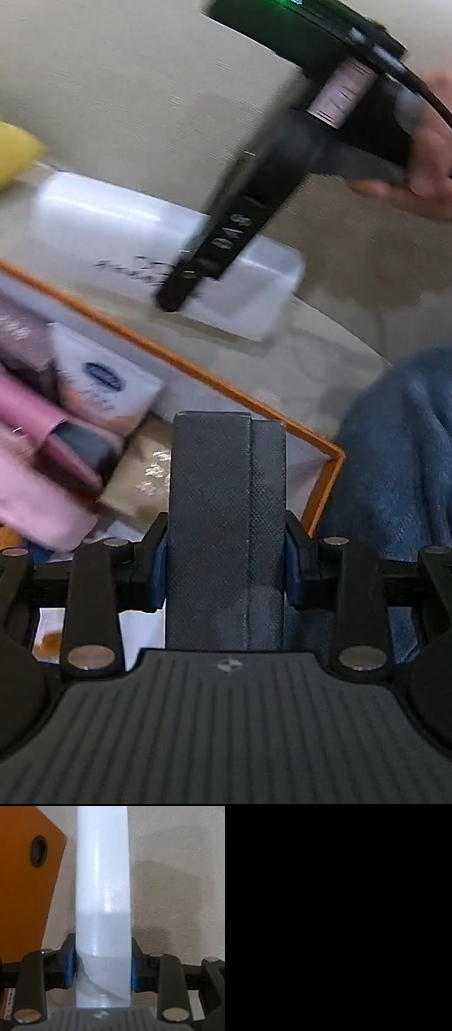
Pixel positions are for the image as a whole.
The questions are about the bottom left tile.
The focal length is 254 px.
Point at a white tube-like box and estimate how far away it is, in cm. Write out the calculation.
Pixel: (102, 871)
Endpoints: (75, 895), (130, 896)
Size in pixels = √((130 - 75)² + (896 - 895)²) = 55 px
Physical size ≈ 2.6 cm
Distance from the camera = focal length × physical size / size in pixels = 254 × 2.6 / 55 = 12.0 cm
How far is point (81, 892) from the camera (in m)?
0.122
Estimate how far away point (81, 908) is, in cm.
12.0
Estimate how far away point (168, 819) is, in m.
0.224
